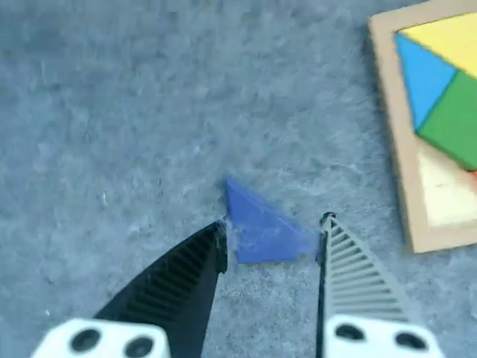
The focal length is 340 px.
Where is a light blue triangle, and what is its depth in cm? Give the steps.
Pixel: (428, 74)
Edge pixels: (406, 82), (455, 72)
Size in the image = √((455 - 406)² + (82 - 72)²) = 50 px
Physical size ≈ 2.3 cm
Distance from the camera = focal length × physical size / size in the image = 340 × 2.3 / 50 = 15.6 cm
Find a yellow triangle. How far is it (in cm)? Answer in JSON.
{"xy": [451, 36], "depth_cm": 15.8}
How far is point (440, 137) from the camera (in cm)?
16.2
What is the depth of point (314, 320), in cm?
18.7
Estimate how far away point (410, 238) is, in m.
0.174
